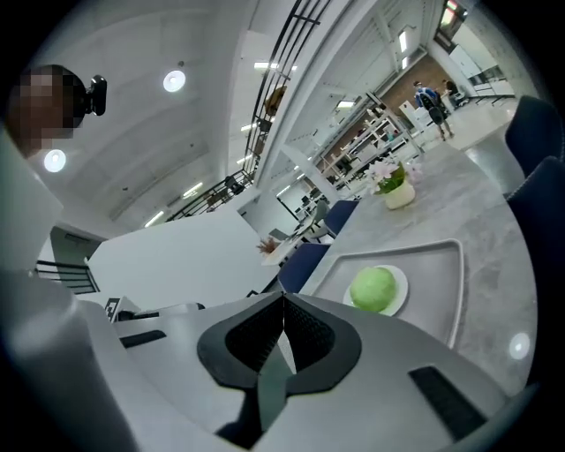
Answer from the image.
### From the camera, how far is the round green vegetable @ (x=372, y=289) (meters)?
Roughly 0.213 m.

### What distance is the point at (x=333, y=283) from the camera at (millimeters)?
Maybe 408 mm.

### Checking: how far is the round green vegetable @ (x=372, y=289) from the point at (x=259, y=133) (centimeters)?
About 459.1 cm, straight-line.

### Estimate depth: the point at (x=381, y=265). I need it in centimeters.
29.9 cm or so.

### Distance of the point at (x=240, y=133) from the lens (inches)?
The depth is 220.2 in.

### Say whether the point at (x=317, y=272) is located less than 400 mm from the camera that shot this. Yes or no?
No.

